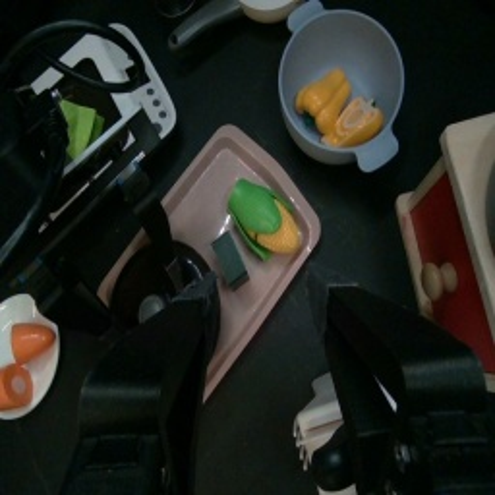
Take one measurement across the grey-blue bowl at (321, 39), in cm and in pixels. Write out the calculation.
Physical size: about 12.1 cm
Edges: (280, 80), (403, 92)
Apparent size = sqrt((403 - 280)^2 + (92 - 80)^2) = 124 px
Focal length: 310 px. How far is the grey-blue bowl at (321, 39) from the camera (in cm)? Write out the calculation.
Depth = focal length * physical size / apparent size = 310 * 12.1 / 124 = 30.2 cm
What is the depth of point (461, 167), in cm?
21.2
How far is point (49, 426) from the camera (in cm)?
32.7
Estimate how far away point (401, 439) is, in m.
0.077
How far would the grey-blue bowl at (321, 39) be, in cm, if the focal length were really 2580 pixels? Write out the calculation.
Depth = focal length * physical size / apparent size = 2580 * 12.1 / 124 = 251.8 cm
